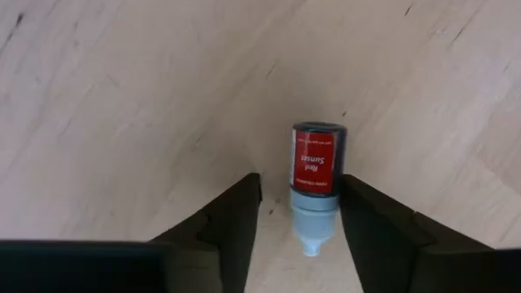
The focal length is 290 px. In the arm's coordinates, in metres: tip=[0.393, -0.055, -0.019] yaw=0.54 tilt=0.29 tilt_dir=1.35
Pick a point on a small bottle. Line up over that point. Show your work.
Small bottle: pixel (319, 163)
Spot straight below the gripper: (297, 186)
Gap right in the image ≈ -0.001 m
Gap up in the image ≈ 0.014 m
Image right, in the arm's axes = (cos(yaw), sin(yaw)) = (cos(0.54), sin(0.54)) = (0.858, 0.514)
Image up, in the arm's axes = (-sin(yaw), cos(yaw)) = (-0.514, 0.858)
Move = gap right × image right + gap up × image up = -0.001 × (0.858, 0.514) + 0.014 × (-0.514, 0.858) = (-0.008, 0.011) m
Target = tip + move = (0.393, -0.055) + (-0.008, 0.011) = (0.385, -0.044) m
Distance to move = √((-0.008)² + 0.011²) = 0.014 m
Lined up to begin with (within 0.02 m)? 0.014 < 0.02, so yes
